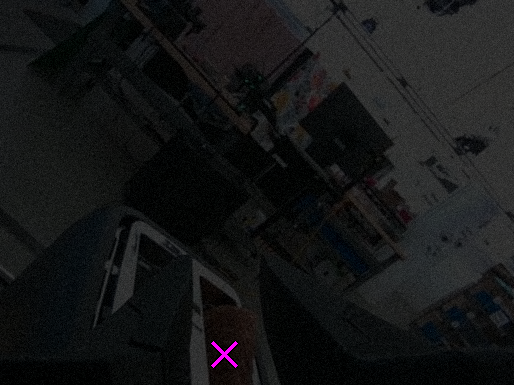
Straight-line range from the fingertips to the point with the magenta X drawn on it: 10 cm.
